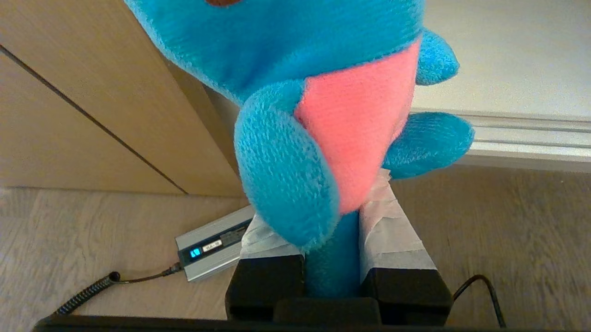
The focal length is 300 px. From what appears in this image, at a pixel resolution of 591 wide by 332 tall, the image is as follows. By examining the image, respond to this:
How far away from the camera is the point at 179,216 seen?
0.709 meters

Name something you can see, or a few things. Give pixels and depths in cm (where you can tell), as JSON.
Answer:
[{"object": "brown wooden panel", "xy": [92, 102], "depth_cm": 37.2}, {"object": "teal bear", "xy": [323, 115]}]

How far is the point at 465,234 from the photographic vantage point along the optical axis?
66.9 cm

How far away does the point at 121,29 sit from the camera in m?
0.264

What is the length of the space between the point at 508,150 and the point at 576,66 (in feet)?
0.997

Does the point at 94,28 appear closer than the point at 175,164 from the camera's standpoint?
Yes

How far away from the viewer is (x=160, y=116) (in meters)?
0.393

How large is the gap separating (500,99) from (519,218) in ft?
0.923

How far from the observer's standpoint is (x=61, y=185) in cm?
70.9

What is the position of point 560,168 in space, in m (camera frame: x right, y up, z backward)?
(0.634, 0.002, -0.707)

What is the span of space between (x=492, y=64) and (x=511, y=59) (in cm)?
5.3

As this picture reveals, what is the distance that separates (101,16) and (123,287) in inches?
23.65

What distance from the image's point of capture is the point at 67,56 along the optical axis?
30.0 centimetres

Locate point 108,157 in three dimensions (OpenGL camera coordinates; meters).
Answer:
(-0.330, 0.021, -0.530)

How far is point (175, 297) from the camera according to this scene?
0.644 m

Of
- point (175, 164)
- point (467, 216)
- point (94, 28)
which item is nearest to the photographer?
point (94, 28)

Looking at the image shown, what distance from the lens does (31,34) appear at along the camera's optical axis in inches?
10.97
